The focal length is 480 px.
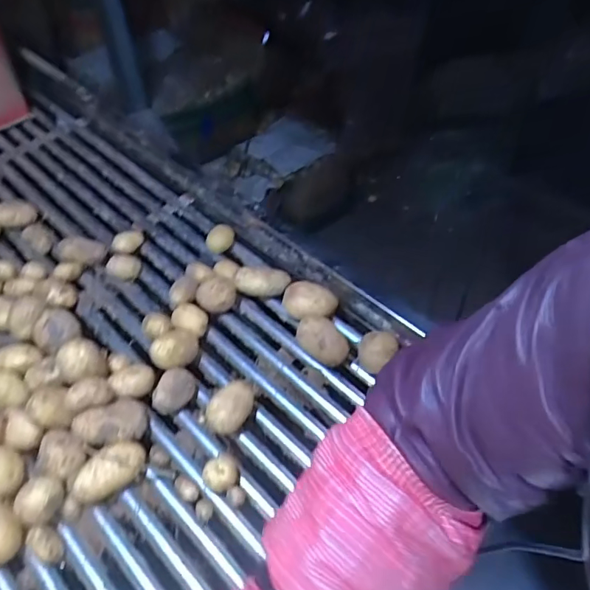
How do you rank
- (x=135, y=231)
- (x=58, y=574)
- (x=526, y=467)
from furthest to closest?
1. (x=135, y=231)
2. (x=58, y=574)
3. (x=526, y=467)

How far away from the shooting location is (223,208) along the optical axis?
0.732 meters

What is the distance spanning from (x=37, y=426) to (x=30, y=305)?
170 millimetres

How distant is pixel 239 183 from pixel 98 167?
2.608ft

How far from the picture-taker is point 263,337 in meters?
0.610

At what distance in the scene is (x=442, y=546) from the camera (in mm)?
313

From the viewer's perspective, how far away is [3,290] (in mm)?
634

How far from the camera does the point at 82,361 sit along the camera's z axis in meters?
0.506

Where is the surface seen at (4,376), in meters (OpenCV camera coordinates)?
(-0.317, 0.089, 0.526)

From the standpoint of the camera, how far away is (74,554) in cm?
45.7

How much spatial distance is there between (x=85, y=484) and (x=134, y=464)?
4.7 cm

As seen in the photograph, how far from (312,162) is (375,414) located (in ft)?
4.873

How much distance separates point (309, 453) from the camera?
20.20 inches

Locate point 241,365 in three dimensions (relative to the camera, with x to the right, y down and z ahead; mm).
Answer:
(-66, 86, 590)

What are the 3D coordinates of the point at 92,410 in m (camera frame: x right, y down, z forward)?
(-0.210, 0.120, 0.498)

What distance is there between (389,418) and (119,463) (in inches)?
11.30

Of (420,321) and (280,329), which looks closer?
(420,321)

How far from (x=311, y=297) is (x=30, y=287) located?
1.222 ft

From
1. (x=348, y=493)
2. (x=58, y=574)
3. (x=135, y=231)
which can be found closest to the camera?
(x=348, y=493)

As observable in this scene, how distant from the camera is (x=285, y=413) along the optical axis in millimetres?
546

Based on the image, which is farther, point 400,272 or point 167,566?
point 400,272

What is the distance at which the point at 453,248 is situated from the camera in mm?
1803

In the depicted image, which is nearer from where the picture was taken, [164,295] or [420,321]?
[420,321]
